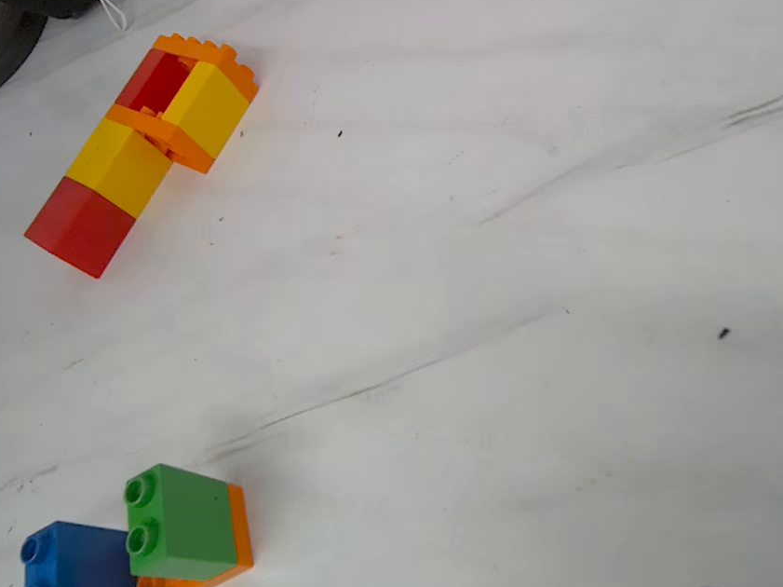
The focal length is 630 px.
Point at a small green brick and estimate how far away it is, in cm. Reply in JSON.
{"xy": [179, 506], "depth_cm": 22.6}
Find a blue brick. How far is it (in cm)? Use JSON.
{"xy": [79, 576], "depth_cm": 23.2}
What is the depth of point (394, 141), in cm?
31.0
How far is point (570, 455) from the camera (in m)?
0.218
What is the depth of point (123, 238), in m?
0.361
